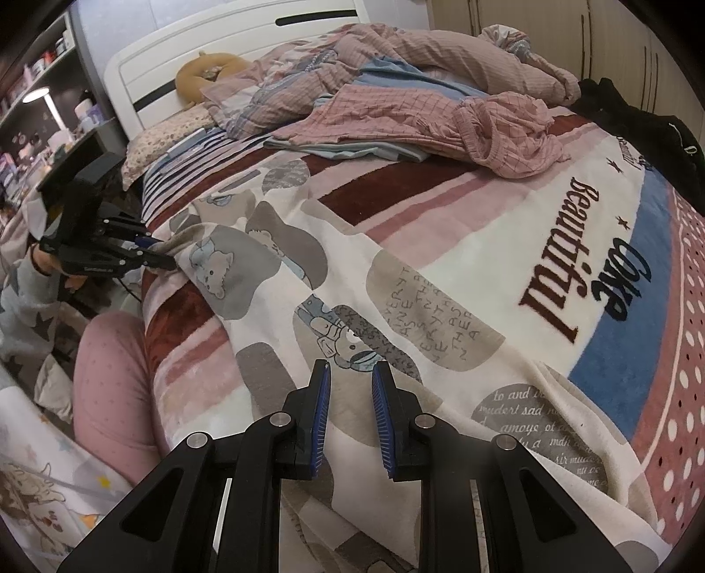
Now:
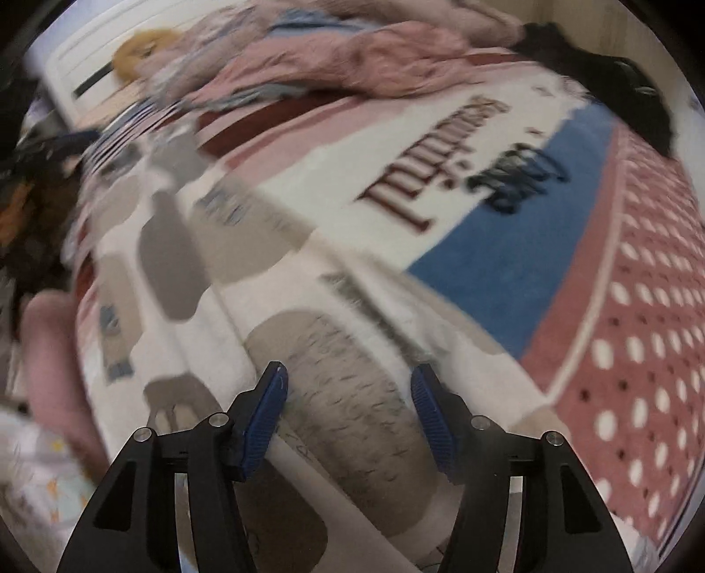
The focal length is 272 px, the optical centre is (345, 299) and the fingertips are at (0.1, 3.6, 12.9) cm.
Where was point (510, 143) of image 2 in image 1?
[610, 240]
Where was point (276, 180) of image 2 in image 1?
[438, 267]
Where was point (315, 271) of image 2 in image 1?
[509, 379]
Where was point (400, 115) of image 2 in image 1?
[525, 203]
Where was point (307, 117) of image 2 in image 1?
[442, 190]
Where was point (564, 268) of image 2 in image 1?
[654, 366]
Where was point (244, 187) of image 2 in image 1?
[405, 269]
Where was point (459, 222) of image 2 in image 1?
[594, 330]
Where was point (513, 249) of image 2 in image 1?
[627, 354]
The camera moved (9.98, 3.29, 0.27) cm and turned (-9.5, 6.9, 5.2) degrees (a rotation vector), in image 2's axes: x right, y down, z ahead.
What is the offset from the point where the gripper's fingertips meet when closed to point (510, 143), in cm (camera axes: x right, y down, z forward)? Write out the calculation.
Same point in image 1: (610, 240)
Lens distortion: too large to triangulate
Depth: about 20.3 cm
Right of the camera: about 16.7 cm
Down from the camera: about -15.7 cm
From the fingertips = (right, down, depth) - fingertips = (16.7, -15.7, 20.3) - (0.1, 3.6, 12.9) = (16.6, -19.3, 7.4) cm
Would closing now pinch that exact spot? no
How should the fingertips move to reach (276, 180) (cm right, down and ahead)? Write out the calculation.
Same point in image 1: (438, 267)
Lens distortion: too large to triangulate
Depth: about 20.1 cm
Right of the camera: about -5.6 cm
Down from the camera: about -9.6 cm
From the fingertips = (right, down, depth) - fingertips = (-5.6, -9.6, 20.1) - (0.1, 3.6, 12.9) = (-5.7, -13.2, 7.2) cm
Would closing now pinch that exact spot? no
